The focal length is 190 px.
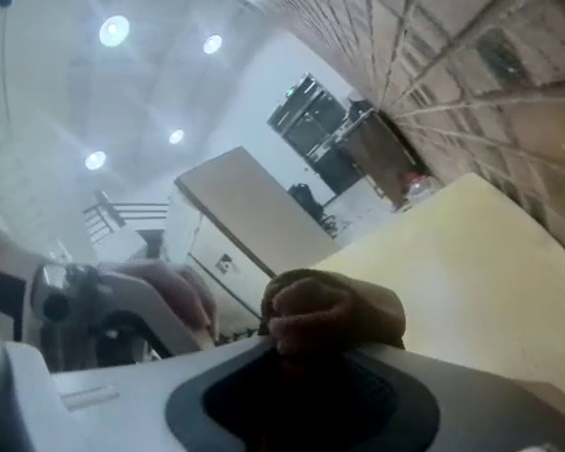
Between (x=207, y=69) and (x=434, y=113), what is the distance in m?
6.009

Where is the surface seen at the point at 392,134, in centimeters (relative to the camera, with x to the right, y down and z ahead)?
(97.7, -86.2, 155.1)

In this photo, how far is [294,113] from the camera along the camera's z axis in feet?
15.188

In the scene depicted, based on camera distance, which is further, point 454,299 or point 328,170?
point 328,170

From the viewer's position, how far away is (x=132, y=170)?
460.5 cm

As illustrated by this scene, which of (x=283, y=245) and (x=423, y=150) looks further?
(x=283, y=245)

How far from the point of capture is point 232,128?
5320 millimetres

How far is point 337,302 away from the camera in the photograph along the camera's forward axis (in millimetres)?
91

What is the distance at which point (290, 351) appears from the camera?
0.079 metres

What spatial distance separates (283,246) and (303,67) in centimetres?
437.0

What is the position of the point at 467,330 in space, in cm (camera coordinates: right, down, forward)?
(18.9, 10.7, 13.4)

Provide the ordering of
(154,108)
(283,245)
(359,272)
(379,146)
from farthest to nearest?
(154,108) → (283,245) → (379,146) → (359,272)

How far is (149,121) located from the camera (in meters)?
4.573

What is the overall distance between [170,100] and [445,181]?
20.351 feet

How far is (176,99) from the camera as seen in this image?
4.612 meters

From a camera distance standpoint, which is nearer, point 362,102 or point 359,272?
point 359,272

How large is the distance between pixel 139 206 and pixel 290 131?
13.777ft

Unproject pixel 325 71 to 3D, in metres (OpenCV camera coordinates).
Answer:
(0.880, -3.481, 3.745)

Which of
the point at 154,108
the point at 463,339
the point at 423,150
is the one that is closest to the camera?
the point at 463,339

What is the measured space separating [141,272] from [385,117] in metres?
2.122

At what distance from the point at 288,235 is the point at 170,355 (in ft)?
6.215

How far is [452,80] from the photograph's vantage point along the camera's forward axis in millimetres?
156

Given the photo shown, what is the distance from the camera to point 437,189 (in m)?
1.074
